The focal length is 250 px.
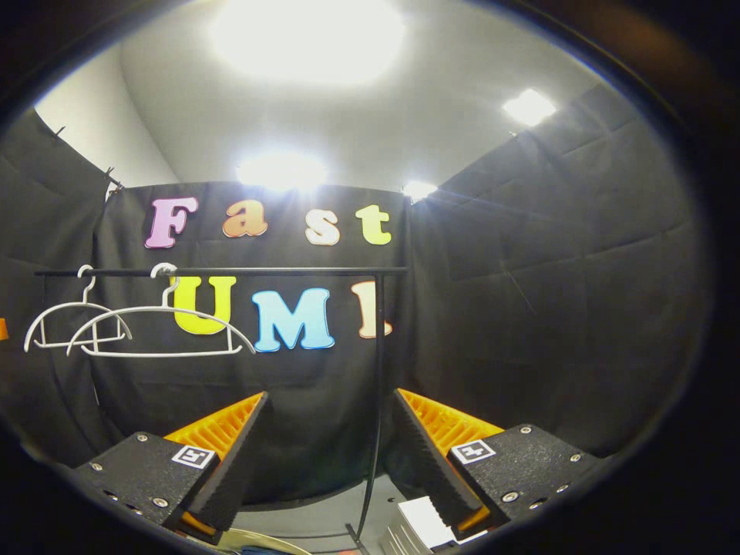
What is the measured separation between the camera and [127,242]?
0.77m

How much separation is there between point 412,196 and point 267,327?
123.0cm

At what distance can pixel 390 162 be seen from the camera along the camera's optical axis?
283.4 cm

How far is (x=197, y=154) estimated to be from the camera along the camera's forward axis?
6.626 ft

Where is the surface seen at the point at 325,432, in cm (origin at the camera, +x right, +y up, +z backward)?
(-17.3, -81.9, -92.3)

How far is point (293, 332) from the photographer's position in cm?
102.0

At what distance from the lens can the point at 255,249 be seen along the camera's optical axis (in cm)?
108.2

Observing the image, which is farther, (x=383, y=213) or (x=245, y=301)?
(x=383, y=213)

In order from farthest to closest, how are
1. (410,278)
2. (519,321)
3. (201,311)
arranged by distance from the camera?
(410,278), (201,311), (519,321)

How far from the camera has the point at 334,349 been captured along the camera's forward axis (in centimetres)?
106.1

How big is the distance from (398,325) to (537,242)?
2.525 ft

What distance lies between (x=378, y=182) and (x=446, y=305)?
9.051 feet

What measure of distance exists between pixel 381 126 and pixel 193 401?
2.98 meters

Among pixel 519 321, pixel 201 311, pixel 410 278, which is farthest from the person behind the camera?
pixel 410 278

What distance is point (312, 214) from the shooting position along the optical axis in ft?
4.07

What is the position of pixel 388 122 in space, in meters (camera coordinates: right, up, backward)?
(0.277, 1.842, -2.115)

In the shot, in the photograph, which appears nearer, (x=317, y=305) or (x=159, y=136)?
(x=317, y=305)

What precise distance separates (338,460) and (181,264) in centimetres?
136.3

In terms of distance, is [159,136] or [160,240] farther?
[159,136]

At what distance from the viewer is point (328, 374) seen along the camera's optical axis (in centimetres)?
101.8

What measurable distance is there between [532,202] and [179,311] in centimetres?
106.0

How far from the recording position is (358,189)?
4.600ft

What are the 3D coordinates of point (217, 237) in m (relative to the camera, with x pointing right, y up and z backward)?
(-0.734, 0.234, -1.027)
